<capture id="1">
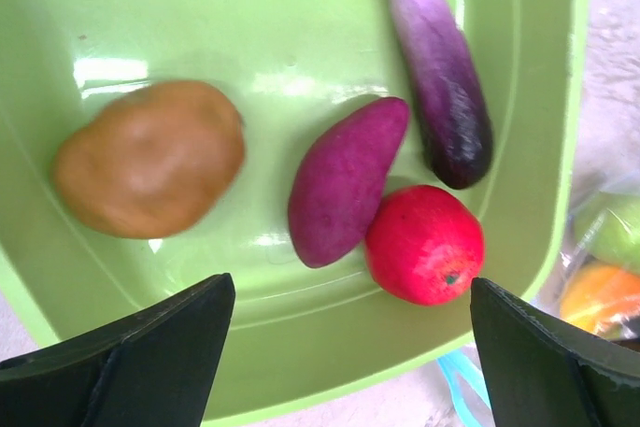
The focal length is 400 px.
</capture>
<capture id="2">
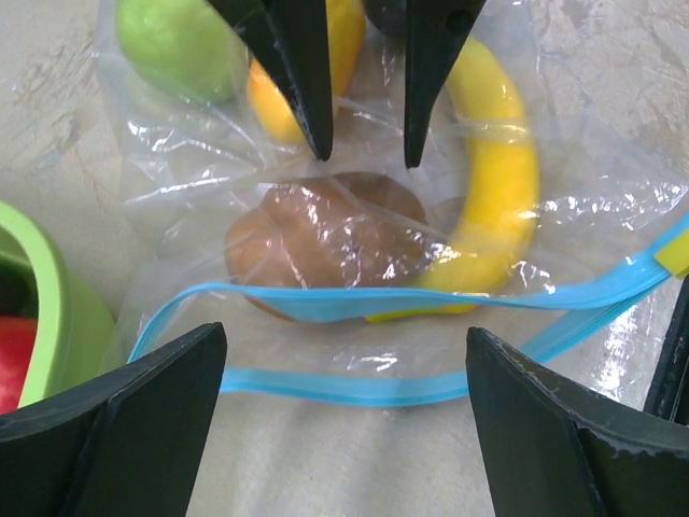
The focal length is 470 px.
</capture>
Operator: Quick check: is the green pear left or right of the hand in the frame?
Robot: left
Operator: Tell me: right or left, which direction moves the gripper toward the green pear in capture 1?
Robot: right
